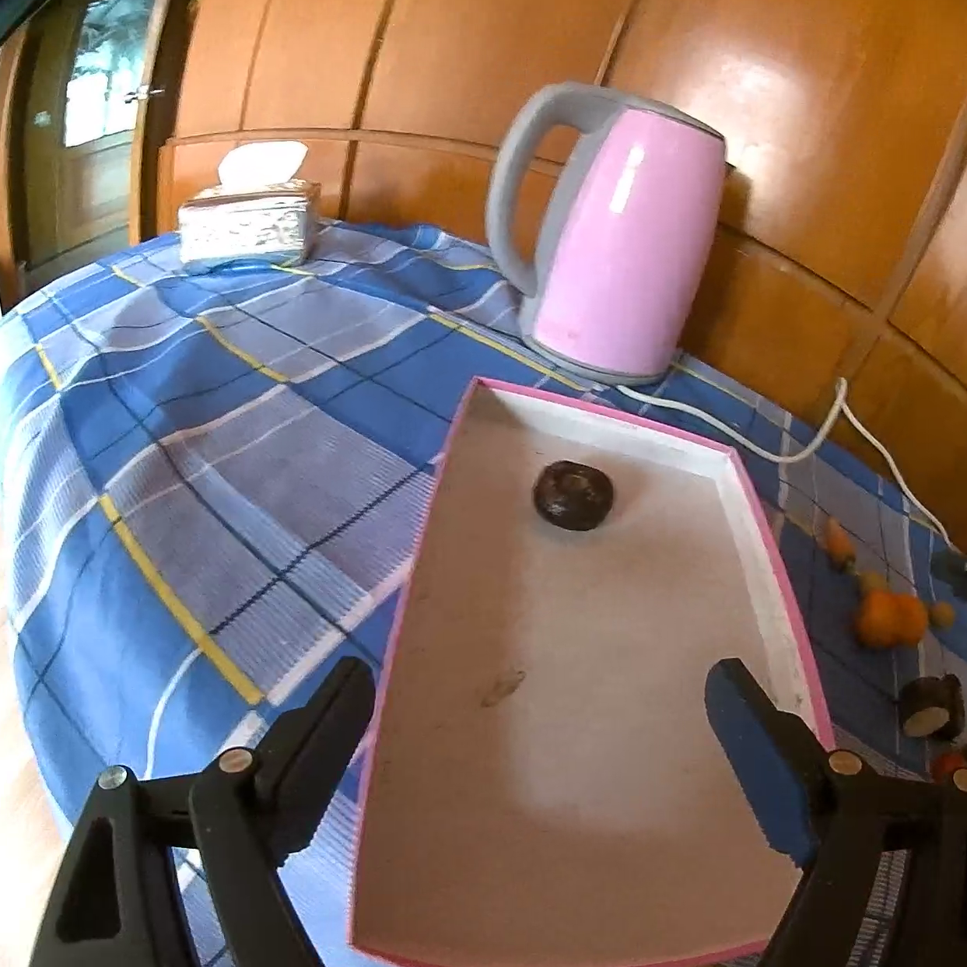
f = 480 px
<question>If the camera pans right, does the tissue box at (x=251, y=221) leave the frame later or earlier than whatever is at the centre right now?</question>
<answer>earlier</answer>
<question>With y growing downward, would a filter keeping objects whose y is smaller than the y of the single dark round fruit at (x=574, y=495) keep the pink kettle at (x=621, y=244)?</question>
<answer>yes</answer>
